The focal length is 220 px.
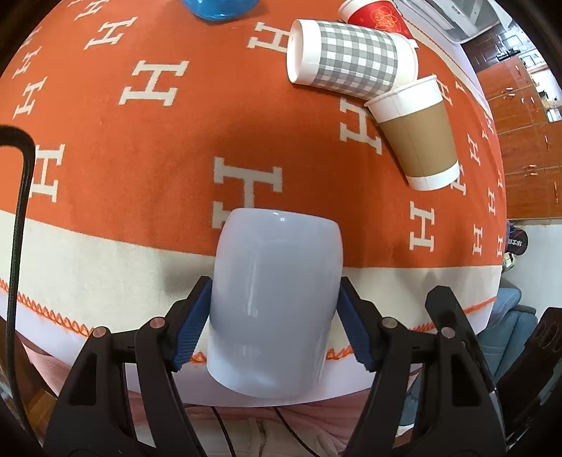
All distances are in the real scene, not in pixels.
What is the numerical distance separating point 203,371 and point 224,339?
0.231 feet

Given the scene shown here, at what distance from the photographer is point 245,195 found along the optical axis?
13.8 cm

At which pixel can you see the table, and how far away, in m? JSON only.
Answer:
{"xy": [105, 253], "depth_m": 0.111}

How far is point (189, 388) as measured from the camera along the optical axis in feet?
0.40

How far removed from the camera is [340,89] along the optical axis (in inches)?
5.28

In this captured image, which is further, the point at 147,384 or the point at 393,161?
the point at 393,161

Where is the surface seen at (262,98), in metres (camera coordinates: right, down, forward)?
(-0.010, -0.090, 0.142)

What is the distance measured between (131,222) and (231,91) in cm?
11.5

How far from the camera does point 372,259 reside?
164mm

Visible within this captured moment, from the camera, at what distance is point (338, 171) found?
0.16 m

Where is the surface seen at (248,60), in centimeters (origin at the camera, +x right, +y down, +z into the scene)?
(-2.2, -13.0, 13.9)

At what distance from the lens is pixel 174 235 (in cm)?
12.5

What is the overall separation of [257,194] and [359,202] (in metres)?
0.08

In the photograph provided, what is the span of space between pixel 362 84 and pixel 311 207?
0.323 ft

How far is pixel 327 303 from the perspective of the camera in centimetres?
9.8

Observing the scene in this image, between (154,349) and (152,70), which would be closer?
(154,349)

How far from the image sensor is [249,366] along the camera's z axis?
0.09 m

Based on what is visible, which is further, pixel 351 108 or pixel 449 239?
pixel 449 239
